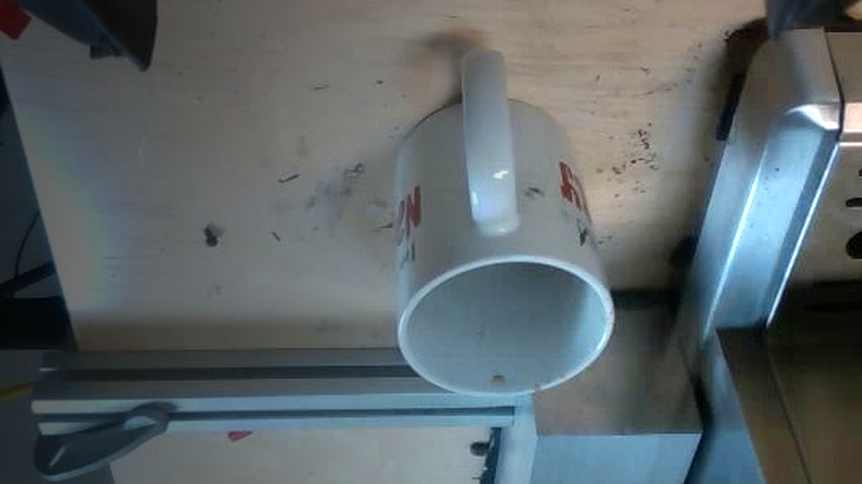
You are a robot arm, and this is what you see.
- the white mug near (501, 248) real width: 3.1 inches
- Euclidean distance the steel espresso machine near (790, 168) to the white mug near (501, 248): 4.8 inches
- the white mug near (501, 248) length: 5.5 inches
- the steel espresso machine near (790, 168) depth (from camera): 15.2 inches
